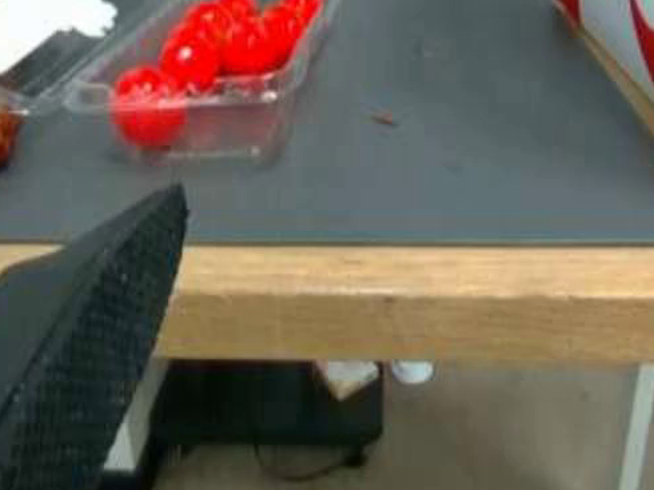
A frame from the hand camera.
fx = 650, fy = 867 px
Question: How long would a straight line from the spot at pixel (651, 266) to the spot at pixel (207, 210) be (inches)? No need to be exact. Just the number.
Answer: 7

Question: Tell me how far into the scene the spot at pixel (535, 266) sits, measured from the camera. (Unit: inches) No need to be exact. Just the number.
Answer: 9

Question: camera to the spot at pixel (406, 253) distance pls
(Unit: inches) No need to be exact. Just the number.
Answer: 9

Question: Along the viewing direction, how far away is the spot at pixel (179, 337) (inches)? No need to be exact. Just the number.
Answer: 9

